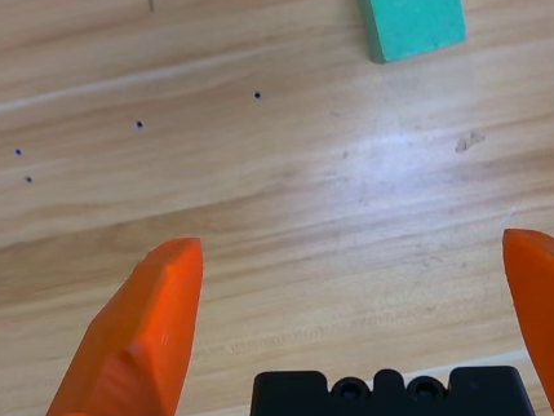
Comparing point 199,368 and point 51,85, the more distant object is point 199,368.
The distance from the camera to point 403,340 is 12.6 inches.
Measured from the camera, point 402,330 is 12.6 inches away.
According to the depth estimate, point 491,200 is 11.5 inches from the camera.
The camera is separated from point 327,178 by 11.5 inches.
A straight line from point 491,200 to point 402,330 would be 3.9 inches long.
